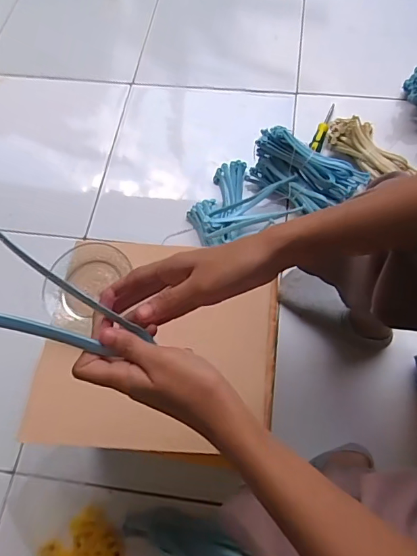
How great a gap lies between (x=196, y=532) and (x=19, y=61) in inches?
58.06

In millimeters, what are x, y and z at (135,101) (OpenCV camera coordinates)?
(-174, -443, 984)

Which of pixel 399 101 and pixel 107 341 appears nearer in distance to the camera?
pixel 107 341

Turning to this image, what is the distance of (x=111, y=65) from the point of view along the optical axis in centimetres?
150.7

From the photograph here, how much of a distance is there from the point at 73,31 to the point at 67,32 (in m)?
0.020

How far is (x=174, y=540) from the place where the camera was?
0.724 metres

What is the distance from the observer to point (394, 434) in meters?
0.699

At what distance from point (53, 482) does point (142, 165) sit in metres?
0.767

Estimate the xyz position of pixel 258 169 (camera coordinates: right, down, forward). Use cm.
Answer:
(10.3, -22.5, 80.6)

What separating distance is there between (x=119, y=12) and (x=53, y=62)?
1.136 ft

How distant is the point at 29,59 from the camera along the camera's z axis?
4.671ft

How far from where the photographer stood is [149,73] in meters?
1.528

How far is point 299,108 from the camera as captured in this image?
0.889 m

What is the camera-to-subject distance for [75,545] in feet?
2.421

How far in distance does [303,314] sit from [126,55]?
1.214 m

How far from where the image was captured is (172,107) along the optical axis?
1.002 m

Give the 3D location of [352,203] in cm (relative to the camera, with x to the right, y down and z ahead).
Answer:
(12.3, -6.7, 34.3)

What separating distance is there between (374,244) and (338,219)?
0.039 metres

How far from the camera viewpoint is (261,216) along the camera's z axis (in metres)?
0.796
